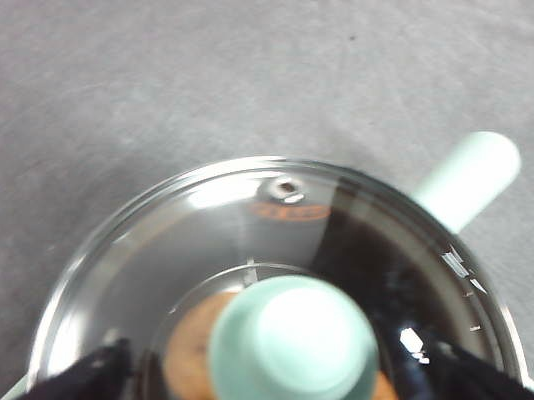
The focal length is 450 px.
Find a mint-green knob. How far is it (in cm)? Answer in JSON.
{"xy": [293, 360], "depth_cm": 10.9}
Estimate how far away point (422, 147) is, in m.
0.366
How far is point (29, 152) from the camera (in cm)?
32.9
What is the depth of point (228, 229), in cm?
18.1
